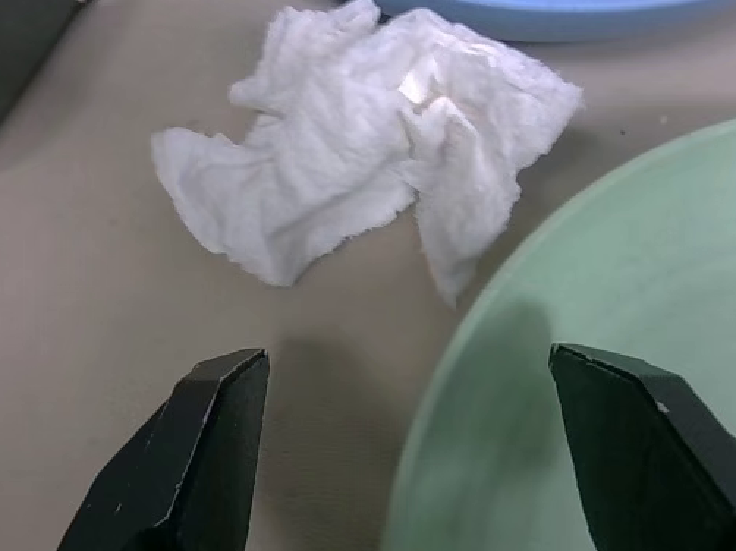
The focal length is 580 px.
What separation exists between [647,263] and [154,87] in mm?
118

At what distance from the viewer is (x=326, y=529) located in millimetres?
100

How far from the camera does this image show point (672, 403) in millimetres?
76

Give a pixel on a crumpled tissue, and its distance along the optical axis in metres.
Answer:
(362, 148), 0.106 metres

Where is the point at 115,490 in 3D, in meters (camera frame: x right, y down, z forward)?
(-0.028, 0.024, 0.061)

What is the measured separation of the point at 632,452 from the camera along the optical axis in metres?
0.078

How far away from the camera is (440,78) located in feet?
0.356

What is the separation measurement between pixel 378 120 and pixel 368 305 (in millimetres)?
37

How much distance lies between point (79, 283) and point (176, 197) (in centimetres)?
2.9

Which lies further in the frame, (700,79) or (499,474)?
(700,79)

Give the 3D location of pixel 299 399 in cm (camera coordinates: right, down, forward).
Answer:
(-1.3, 2.4, 11.1)

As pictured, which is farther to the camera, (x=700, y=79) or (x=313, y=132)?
(x=700, y=79)

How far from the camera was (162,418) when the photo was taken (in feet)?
0.231

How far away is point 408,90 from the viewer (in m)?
0.108

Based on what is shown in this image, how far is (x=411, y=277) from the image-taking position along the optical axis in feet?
0.398

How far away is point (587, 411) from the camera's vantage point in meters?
0.090

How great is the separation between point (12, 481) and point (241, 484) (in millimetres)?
56
